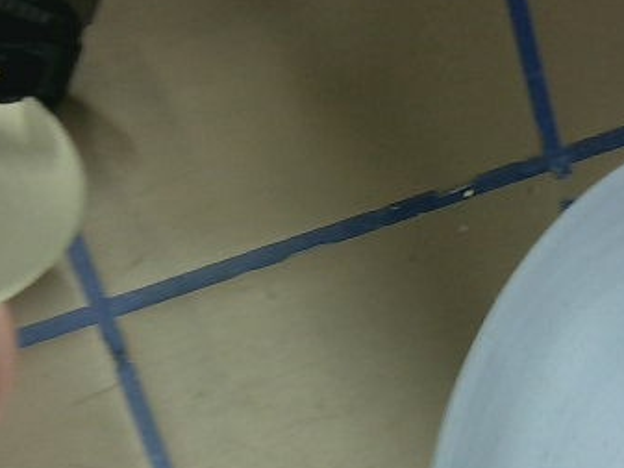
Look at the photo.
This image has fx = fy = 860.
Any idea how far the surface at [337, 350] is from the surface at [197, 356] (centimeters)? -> 7.1 centimeters
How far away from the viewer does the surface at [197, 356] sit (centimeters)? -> 43.0 centimeters
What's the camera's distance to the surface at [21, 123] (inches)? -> 14.8 inches
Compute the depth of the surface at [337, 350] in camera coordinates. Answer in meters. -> 0.436 meters
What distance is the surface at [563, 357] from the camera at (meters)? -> 0.178 meters
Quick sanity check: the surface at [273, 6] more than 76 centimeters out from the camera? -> nope
